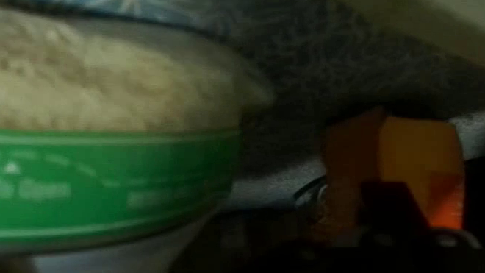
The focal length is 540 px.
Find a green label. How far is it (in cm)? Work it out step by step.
Location: (21, 180)
Opposite edges: (18, 242), (23, 131)
Size in the image = √((23 - 18)² + (242 - 131)²) = 111 px
Actual size ≈ 1.8 cm
Depth = focal length × actual size / size in the image = 540 × 1.8 / 111 = 8.8 cm
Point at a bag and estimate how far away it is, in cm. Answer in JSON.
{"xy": [422, 150], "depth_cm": 17.7}
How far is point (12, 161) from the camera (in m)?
0.08
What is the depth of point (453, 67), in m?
0.17
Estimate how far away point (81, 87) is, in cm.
8.9
